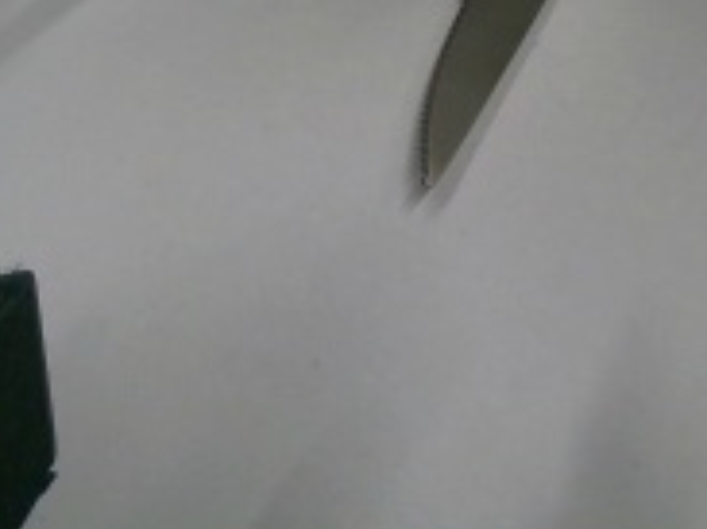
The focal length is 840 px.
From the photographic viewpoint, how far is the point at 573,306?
16.4 centimetres

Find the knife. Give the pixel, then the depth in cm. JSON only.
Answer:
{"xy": [492, 17], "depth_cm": 21.6}

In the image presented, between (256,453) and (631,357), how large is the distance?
0.236 feet

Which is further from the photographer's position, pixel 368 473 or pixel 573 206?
pixel 573 206

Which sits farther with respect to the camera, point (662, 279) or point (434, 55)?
point (434, 55)

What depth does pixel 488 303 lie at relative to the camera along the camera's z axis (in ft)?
0.536

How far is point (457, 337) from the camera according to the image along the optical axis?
158 millimetres

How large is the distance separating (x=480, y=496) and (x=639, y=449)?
0.100 ft

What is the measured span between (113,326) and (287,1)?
10.4cm

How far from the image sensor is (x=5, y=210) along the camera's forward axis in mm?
171

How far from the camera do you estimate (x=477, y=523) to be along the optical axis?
0.137m

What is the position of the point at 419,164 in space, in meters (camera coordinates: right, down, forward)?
(0.015, -0.022, 0.185)

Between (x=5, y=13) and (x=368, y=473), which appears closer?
(x=368, y=473)

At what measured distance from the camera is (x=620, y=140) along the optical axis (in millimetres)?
193

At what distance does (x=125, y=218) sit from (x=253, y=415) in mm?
52

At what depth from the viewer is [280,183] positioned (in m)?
0.179

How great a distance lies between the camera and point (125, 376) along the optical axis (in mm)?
150

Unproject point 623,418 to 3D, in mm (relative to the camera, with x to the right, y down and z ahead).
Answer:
(49, 28, 150)
